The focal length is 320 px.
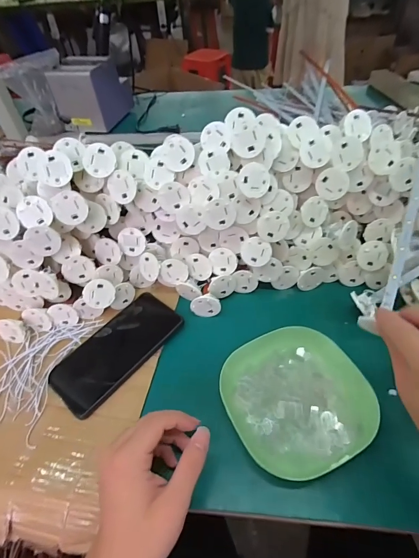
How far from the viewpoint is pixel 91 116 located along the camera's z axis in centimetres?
83.8

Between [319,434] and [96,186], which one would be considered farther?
[96,186]

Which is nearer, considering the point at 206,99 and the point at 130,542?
the point at 130,542

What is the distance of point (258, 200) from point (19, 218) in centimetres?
28.1

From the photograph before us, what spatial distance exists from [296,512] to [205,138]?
403mm

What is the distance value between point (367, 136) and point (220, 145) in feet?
0.61

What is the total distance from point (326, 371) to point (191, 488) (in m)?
0.19

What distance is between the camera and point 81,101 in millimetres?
818

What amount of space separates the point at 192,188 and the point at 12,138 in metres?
0.73

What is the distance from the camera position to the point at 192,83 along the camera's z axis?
2169 millimetres

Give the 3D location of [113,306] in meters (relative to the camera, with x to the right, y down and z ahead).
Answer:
(-0.130, 0.037, 0.440)

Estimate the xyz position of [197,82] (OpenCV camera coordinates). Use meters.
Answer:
(-0.080, -1.324, 2.174)

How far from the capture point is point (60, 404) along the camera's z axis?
0.37m

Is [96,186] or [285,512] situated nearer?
[285,512]

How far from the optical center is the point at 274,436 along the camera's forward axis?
12.74 inches

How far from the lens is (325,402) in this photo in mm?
343

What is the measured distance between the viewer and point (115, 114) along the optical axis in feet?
2.89

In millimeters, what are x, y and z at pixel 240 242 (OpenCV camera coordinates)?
(40, -47, 419)

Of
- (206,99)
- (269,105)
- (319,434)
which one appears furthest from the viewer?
(206,99)

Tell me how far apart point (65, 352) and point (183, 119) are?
29.64 inches

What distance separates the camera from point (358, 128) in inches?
15.95

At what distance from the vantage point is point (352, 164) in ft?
1.30

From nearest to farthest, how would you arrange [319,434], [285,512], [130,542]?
[130,542] < [285,512] < [319,434]
